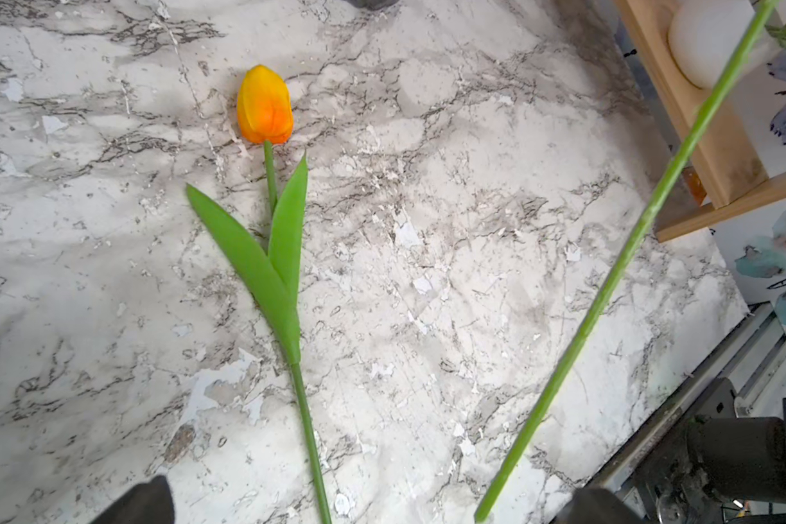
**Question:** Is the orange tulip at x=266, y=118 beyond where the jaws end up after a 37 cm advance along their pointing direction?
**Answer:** No.

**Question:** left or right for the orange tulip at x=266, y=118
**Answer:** Left.

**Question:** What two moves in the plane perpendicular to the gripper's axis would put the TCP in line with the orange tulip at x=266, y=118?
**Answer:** Left by 6.0 cm, up by 4.3 cm.

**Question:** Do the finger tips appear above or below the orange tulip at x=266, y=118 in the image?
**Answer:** Below.

